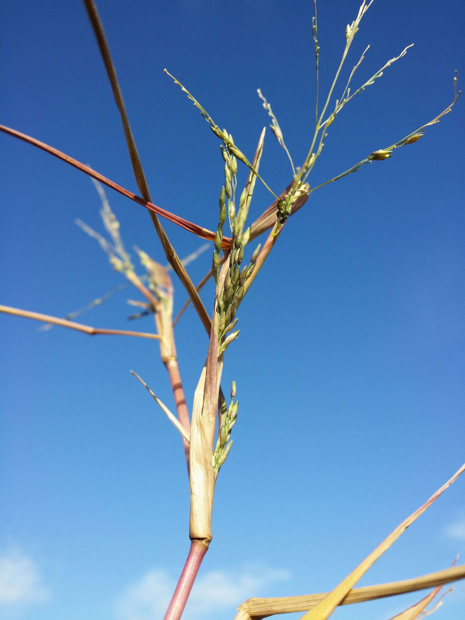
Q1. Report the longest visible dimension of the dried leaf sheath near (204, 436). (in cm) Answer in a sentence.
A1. The true length of the dried leaf sheath near (204, 436), not its pixel size, is 5.0 cm.

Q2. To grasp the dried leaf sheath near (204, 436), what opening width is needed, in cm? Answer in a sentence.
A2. Width-wise, the dried leaf sheath near (204, 436) comes in at 0.4 cm.

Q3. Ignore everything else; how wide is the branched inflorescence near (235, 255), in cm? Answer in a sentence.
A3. The breadth of the branched inflorescence near (235, 255) is about 0.8 cm.

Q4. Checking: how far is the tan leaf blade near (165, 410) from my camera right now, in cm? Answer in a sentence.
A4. The camera's distance to the tan leaf blade near (165, 410) comes out to 9.9 cm.

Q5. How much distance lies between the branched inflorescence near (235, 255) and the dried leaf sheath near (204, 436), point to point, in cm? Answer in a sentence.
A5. The dried leaf sheath near (204, 436) lies at a distance from the branched inflorescence near (235, 255) of about 3.4 cm.

